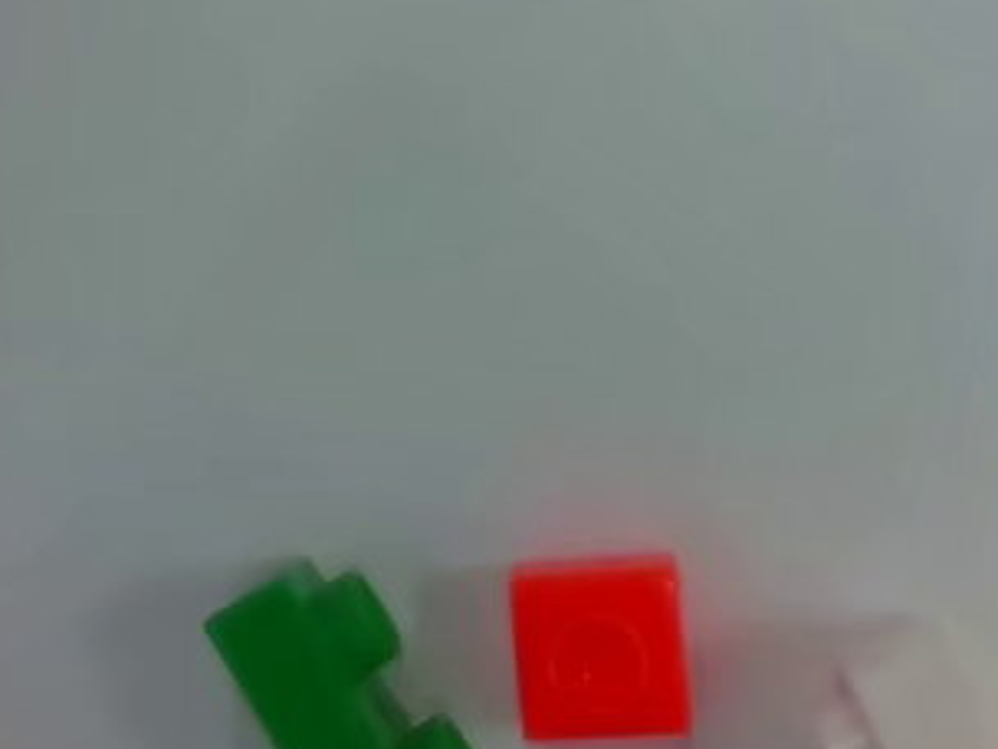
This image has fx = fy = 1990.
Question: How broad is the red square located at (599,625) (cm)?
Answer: around 1.5 cm

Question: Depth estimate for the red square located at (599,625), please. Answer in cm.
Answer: around 18.4 cm

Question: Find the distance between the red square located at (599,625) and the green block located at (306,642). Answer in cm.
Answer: around 2.7 cm

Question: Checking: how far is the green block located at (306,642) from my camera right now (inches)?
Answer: around 7.2 in

